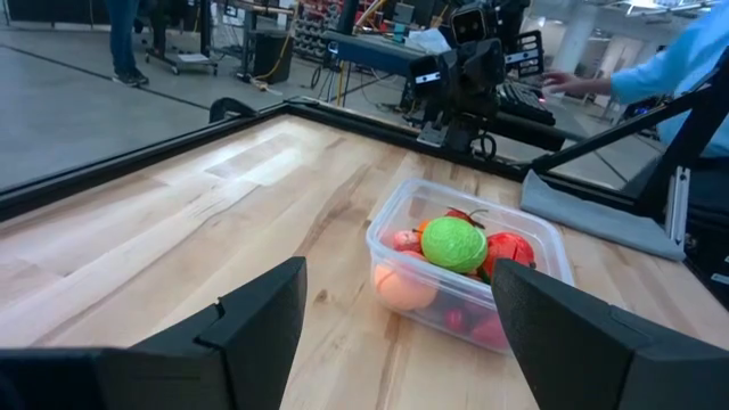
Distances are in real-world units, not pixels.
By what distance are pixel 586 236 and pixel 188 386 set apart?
62.5 cm

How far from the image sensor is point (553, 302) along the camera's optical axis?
0.254 feet

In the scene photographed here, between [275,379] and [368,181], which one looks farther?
[368,181]

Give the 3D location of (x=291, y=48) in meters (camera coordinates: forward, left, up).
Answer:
(3.707, 0.773, 1.618)

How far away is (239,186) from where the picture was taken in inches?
18.41

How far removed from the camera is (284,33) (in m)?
3.61

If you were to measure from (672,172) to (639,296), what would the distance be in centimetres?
37.6

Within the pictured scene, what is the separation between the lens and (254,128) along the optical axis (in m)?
0.64

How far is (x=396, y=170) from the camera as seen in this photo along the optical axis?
1.954 feet

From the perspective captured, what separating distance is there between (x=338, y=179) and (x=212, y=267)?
0.24m

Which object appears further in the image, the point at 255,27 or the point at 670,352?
the point at 255,27

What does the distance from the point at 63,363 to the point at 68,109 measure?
3092 mm

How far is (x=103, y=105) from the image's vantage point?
8.251 ft

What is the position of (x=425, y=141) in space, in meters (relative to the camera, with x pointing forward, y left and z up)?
(0.699, -0.110, 0.127)

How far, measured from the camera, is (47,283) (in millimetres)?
291

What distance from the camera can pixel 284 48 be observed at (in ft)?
12.02

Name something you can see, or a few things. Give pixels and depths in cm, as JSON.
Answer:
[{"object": "tupperware", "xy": [382, 228], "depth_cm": 34.0}, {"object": "wooden counter", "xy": [171, 228], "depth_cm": 37.5}]

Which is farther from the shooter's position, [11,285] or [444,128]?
[444,128]
